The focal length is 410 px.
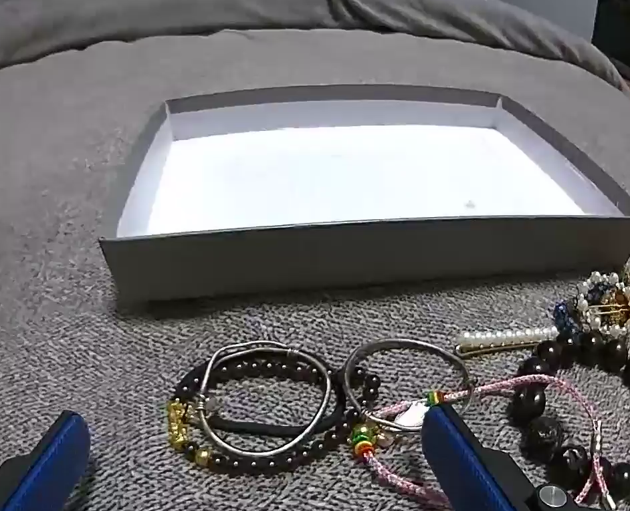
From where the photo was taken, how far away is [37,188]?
24.8 centimetres

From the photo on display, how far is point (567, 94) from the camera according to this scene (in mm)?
523

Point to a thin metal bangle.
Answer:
(277, 354)

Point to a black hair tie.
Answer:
(277, 429)

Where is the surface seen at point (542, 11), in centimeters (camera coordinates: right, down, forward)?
(123.8, -130.2, 164.8)

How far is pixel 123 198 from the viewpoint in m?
0.19

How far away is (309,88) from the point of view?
0.30m

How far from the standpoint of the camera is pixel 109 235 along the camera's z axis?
0.16 metres

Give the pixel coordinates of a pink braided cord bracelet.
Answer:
[543, 379]

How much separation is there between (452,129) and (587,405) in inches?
10.45

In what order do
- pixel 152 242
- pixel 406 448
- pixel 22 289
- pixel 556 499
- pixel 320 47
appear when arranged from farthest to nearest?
pixel 320 47 > pixel 22 289 > pixel 152 242 > pixel 406 448 > pixel 556 499

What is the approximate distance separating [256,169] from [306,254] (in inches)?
4.96

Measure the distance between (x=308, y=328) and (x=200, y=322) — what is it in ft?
0.15

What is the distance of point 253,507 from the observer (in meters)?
0.10

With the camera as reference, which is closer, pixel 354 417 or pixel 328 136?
pixel 354 417

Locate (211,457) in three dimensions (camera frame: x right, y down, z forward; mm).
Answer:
(-31, 63, 114)

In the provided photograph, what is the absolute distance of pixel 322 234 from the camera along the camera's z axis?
0.515ft

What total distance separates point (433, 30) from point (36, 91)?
2.264ft

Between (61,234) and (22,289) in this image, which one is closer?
(22,289)

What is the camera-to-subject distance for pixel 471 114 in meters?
0.33
